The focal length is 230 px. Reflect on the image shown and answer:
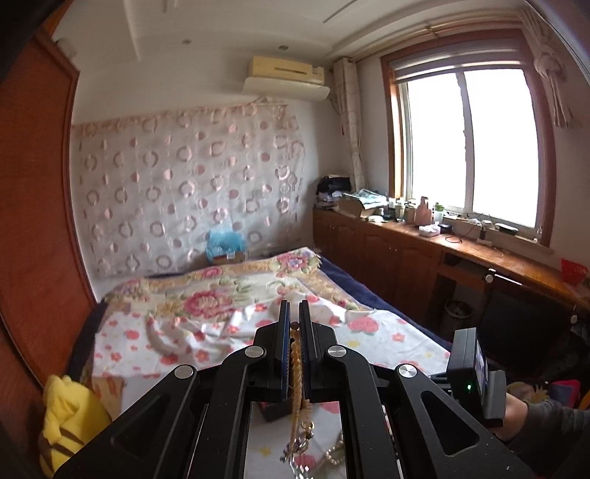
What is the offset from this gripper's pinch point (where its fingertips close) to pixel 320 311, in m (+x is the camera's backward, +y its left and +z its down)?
(-0.768, -0.107, 0.215)

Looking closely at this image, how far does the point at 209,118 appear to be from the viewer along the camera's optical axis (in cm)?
172.0

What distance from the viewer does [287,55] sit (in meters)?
1.718

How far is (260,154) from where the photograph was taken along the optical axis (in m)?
2.034

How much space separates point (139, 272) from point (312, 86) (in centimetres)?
250.3

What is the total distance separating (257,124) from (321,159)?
2.615 ft

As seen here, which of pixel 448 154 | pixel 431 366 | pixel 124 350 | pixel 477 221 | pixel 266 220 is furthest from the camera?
pixel 266 220

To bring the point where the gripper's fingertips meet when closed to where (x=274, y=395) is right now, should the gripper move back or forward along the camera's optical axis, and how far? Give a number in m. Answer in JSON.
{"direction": "back", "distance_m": 0.069}

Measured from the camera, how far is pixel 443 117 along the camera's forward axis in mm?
1365

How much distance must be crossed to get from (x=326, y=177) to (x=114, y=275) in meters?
2.361

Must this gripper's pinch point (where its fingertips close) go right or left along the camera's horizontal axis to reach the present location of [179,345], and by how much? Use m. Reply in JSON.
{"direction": "left", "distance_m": 0.454}

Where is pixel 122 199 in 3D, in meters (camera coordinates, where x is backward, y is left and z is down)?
(-1.562, 1.534, -0.456)

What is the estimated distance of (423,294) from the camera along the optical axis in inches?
53.45

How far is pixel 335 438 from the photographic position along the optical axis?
258 mm

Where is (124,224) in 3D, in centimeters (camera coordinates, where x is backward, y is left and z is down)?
(-162.7, 154.7, -24.0)

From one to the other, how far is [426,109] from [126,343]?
262.9cm

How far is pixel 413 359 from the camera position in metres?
0.398

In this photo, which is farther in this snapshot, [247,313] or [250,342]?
[247,313]

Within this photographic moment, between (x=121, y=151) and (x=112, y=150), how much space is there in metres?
0.104

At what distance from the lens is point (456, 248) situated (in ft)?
3.675

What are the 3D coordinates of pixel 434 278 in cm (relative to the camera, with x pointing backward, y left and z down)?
(-126.9, -90.5, 17.8)

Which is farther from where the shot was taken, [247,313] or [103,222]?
[103,222]

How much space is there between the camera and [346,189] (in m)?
2.256

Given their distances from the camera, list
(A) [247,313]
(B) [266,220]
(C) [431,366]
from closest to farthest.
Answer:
(C) [431,366]
(A) [247,313]
(B) [266,220]

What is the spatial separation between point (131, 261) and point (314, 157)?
214.4 cm

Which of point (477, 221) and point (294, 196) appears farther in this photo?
point (294, 196)

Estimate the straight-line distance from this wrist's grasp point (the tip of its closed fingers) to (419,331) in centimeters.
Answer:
49.6
